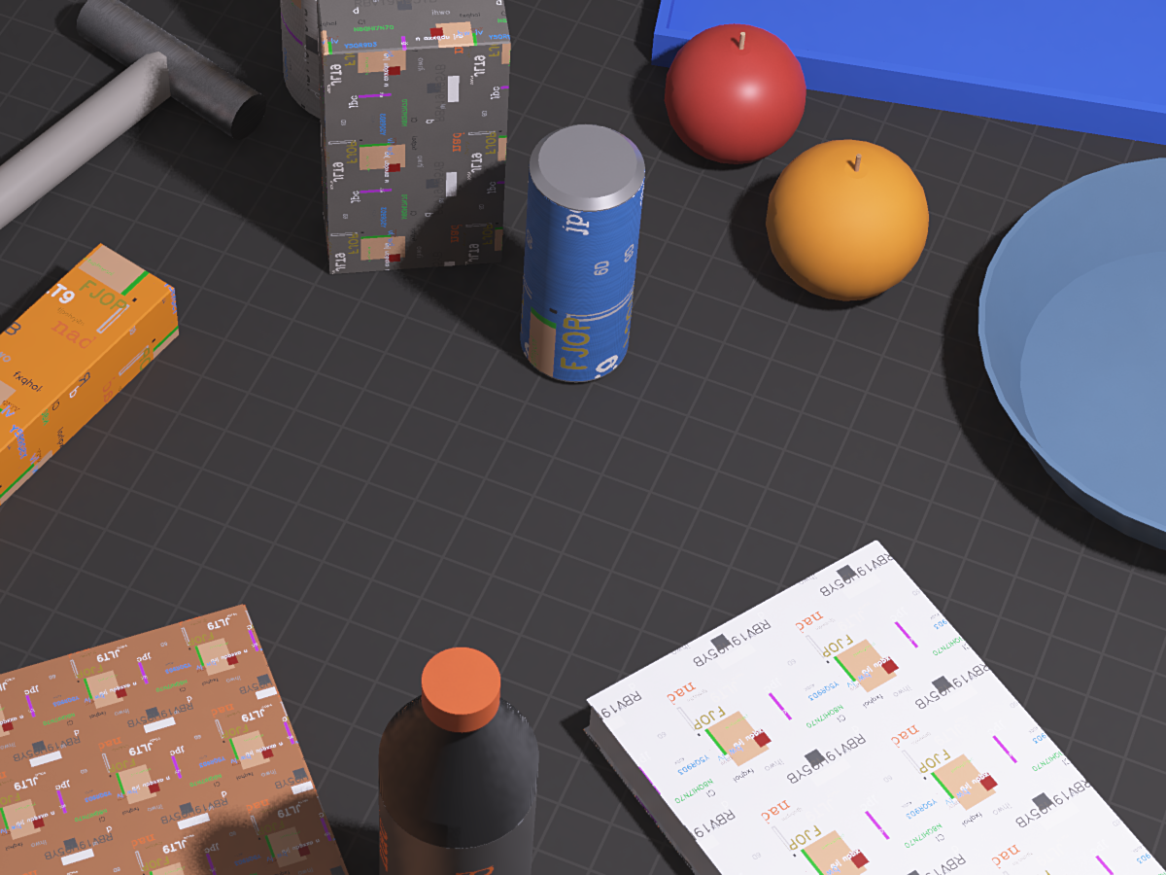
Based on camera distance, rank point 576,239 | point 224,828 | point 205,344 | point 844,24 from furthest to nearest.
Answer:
point 844,24 > point 205,344 > point 576,239 > point 224,828

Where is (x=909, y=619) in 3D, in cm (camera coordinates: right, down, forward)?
(14.8, 8.2, 134.8)

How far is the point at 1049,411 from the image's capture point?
57.13 inches

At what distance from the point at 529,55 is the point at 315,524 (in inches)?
12.70

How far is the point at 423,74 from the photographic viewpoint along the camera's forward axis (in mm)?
1380

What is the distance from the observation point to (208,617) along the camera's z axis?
1330 millimetres

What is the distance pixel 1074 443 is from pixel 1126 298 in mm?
99

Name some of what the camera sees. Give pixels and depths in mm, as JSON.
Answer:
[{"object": "bottle", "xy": [458, 776], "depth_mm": 1148}]

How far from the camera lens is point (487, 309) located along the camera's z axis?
1477 millimetres

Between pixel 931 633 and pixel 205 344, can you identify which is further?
pixel 205 344

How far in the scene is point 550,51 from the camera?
1.586 m

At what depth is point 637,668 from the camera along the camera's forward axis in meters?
1.355

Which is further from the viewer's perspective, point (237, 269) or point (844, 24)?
point (844, 24)

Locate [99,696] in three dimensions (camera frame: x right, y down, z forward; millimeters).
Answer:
(-211, 113, 1302)

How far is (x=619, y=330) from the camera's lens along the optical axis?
1430 millimetres

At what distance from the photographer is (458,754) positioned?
1.144 meters

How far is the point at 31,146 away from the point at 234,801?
0.395 metres

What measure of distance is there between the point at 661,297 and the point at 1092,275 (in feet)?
0.719
